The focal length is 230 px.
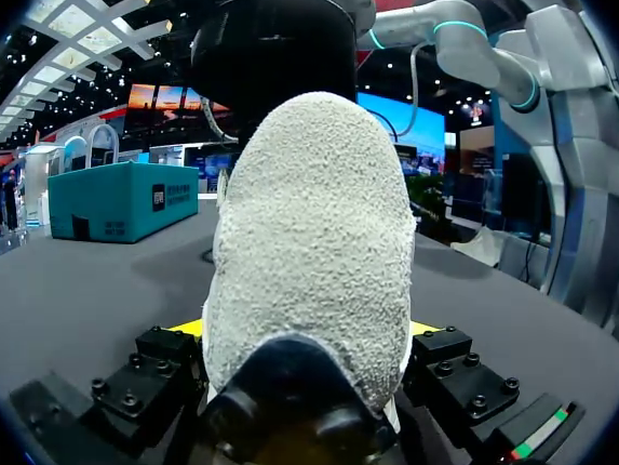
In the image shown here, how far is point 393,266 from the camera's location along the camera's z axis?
6.0 centimetres

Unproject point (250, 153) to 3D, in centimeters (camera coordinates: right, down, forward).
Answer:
(-1.8, -2.5, 6.7)

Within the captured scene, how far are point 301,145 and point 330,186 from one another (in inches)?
0.59

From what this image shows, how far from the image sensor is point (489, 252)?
1500 millimetres

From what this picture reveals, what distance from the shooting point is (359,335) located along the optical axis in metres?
0.053

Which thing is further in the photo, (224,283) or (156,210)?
(156,210)

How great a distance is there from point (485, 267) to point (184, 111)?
20.461 feet

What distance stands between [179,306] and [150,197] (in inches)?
12.02

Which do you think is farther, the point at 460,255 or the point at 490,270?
the point at 460,255

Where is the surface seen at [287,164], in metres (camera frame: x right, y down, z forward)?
(-0.006, -0.019, 0.063)

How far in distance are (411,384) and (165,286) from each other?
0.229 meters

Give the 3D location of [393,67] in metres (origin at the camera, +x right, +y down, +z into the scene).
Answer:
(2.086, -4.129, 4.335)

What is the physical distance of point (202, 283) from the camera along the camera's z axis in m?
0.216

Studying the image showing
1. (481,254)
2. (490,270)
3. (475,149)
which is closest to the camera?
(490,270)

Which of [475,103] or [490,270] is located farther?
[475,103]

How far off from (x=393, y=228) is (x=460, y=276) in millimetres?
281

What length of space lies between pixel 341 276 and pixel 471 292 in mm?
250

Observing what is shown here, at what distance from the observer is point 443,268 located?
294 millimetres

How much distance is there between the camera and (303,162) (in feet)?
0.204

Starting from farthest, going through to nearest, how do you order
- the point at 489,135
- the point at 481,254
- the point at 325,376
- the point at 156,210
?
the point at 489,135 → the point at 481,254 → the point at 156,210 → the point at 325,376

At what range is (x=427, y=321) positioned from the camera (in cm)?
16.6

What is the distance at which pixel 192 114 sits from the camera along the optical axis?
4616 mm

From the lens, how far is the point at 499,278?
0.249 m
